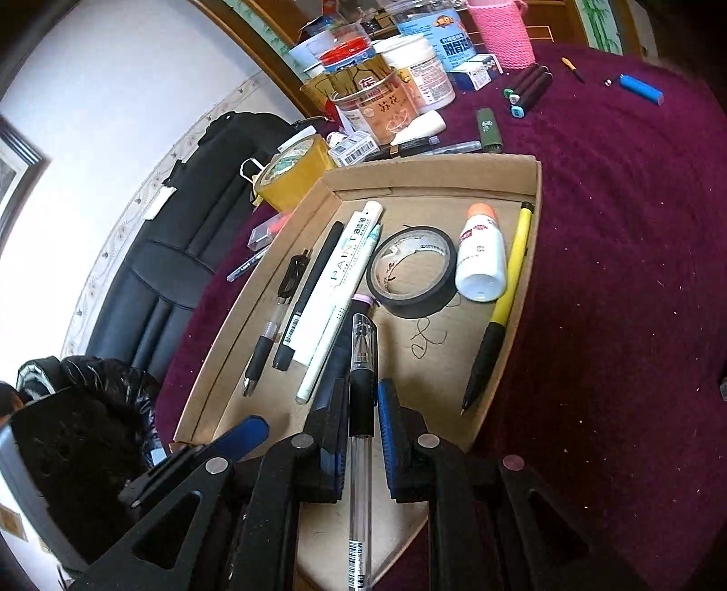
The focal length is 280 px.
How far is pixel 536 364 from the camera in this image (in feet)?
0.397

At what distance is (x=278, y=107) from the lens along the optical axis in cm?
135.3

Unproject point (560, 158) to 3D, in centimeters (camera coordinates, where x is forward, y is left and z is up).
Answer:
(15.9, -16.6, 12.8)

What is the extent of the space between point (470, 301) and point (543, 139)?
0.186 m

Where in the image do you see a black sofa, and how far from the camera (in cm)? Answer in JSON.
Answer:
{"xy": [182, 255], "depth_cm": 93.7}

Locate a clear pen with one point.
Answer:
(362,364)

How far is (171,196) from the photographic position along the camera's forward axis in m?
0.902

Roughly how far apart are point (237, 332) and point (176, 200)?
1068mm

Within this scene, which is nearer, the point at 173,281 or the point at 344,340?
the point at 344,340

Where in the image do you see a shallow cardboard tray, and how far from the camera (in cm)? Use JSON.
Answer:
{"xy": [433, 341], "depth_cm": 15.1}

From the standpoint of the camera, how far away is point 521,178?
138 millimetres

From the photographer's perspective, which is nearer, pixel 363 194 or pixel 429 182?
pixel 429 182

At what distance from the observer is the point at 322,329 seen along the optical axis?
189 millimetres

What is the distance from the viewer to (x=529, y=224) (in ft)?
0.471

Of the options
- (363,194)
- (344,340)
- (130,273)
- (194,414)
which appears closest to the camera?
(344,340)

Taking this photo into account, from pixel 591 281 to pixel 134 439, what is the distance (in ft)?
2.754

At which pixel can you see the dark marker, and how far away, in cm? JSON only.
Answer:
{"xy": [337, 355], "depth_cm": 17.3}

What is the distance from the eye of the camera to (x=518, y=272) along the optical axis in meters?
0.134

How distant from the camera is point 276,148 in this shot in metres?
1.144

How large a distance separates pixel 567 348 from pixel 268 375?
208 mm

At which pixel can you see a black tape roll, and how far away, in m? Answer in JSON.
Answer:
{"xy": [411, 273], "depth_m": 0.180}

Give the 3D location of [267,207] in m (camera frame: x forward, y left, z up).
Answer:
(0.378, 0.136, 0.157)

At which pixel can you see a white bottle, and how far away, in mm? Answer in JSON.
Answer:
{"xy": [482, 255], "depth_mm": 128}
